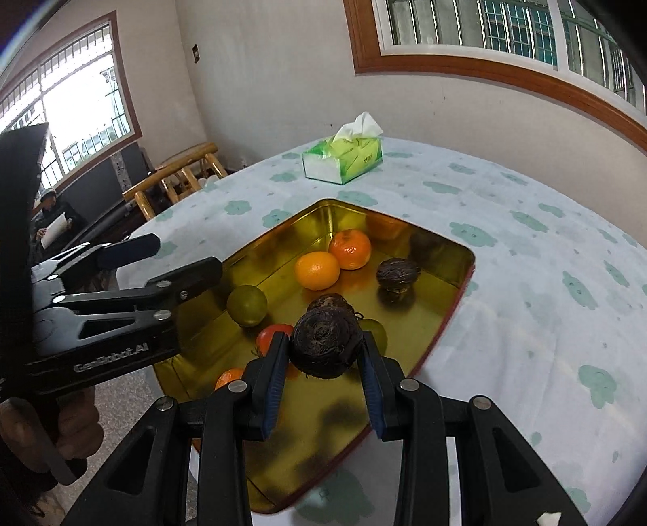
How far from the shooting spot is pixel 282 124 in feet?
4.164

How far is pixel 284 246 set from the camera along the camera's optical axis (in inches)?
10.17

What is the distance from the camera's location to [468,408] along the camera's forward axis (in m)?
0.063

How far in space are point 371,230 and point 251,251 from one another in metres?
0.122

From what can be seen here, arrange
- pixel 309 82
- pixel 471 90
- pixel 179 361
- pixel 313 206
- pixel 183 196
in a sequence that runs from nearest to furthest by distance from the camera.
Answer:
pixel 179 361, pixel 313 206, pixel 471 90, pixel 183 196, pixel 309 82

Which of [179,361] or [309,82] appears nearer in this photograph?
[179,361]

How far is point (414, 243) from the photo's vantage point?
0.222 meters

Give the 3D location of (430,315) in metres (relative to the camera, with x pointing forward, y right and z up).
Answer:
(0.198, 0.093, -0.035)

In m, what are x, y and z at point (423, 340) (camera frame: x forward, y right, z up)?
(0.183, 0.082, -0.052)

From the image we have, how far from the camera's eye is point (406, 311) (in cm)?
20.6

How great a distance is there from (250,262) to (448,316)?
0.180 metres

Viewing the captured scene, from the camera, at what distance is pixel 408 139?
0.784 metres

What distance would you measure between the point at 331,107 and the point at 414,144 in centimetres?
60.7

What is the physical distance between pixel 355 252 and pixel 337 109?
1002 mm

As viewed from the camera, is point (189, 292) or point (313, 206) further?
point (313, 206)

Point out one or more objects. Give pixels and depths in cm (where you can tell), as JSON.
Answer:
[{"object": "gold metal tray", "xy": [452, 251], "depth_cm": 19.3}, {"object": "seated person", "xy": [68, 210]}, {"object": "dark brown wrinkled fruit", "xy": [325, 348], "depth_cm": 10.4}, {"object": "green tissue box", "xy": [343, 159], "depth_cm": 38.2}, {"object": "green fruit", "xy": [246, 305], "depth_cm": 20.1}]

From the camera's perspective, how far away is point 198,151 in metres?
0.782

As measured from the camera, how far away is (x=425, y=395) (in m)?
0.069
